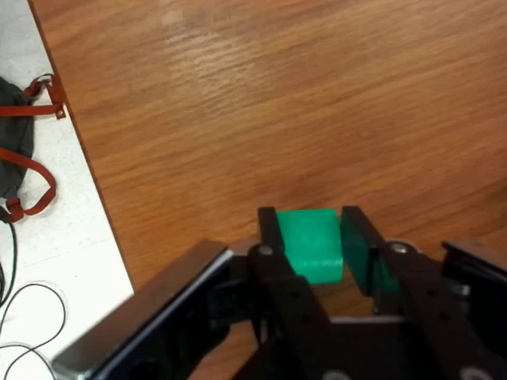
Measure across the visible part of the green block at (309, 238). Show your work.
True span ≈ 3.2 cm
Opposite edges: (307, 210), (314, 283)
Span in pixels = sqrt((314 - 307)^2 + (283 - 210)^2) = 73 px
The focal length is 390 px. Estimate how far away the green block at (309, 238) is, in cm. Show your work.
Depth = focal length * true span / span in pixels = 390 * 3.2 / 73 = 17.1 cm
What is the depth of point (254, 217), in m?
0.197
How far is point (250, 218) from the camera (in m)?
0.197
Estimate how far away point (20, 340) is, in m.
1.029
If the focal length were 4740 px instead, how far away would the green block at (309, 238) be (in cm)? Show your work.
Depth = focal length * true span / span in pixels = 4740 * 3.2 / 73 = 207.8 cm
